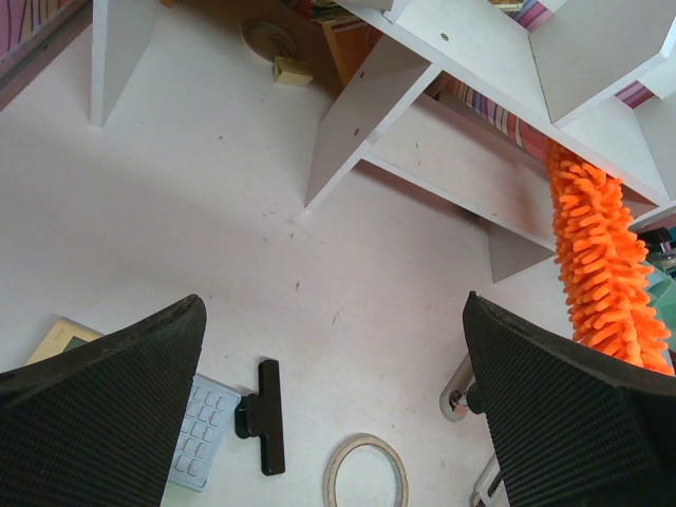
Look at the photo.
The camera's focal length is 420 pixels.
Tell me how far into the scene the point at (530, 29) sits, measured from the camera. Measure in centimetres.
That's 44.8 centimetres.
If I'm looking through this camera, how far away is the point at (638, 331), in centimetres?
Roughly 35.3 centimetres.
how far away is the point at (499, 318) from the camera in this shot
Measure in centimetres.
About 11.7 centimetres.
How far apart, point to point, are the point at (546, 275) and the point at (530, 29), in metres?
I get 0.415 metres.
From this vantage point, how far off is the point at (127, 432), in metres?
About 0.094 metres from the camera.
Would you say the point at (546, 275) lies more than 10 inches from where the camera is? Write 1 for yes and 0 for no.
1
